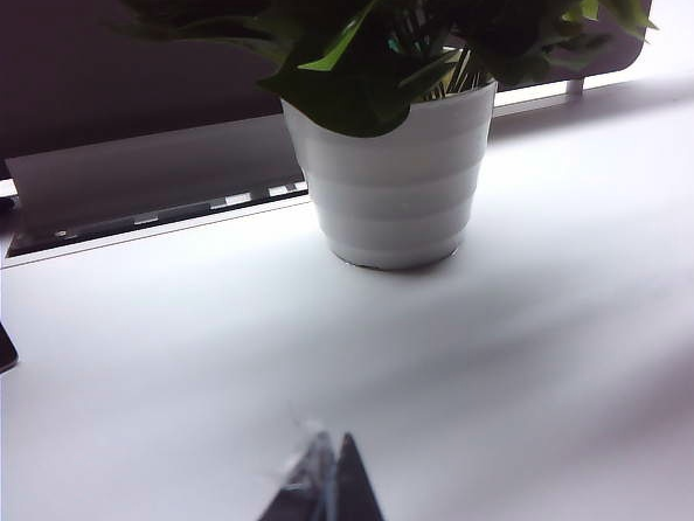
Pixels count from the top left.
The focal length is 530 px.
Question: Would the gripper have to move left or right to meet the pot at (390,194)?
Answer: right

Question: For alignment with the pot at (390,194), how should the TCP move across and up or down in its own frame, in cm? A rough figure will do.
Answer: 1 right; 6 down

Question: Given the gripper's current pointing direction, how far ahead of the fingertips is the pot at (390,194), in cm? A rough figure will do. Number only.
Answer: 25

